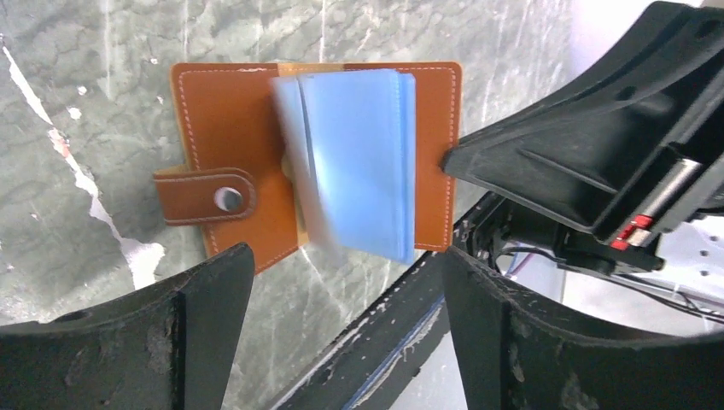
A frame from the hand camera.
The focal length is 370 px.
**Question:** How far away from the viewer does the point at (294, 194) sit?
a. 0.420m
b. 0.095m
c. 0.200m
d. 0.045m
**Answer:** c.

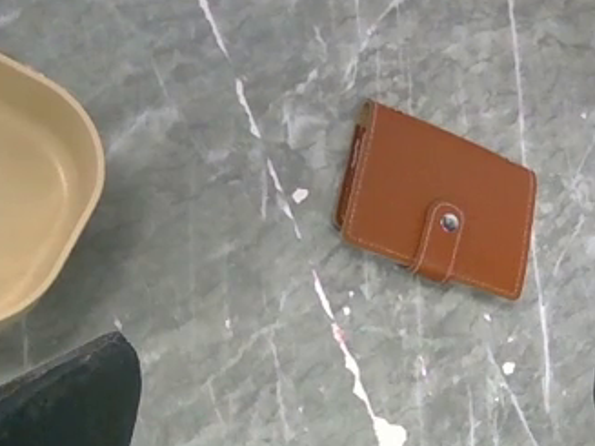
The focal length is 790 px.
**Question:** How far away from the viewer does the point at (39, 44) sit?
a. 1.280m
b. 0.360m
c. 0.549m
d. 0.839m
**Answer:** b.

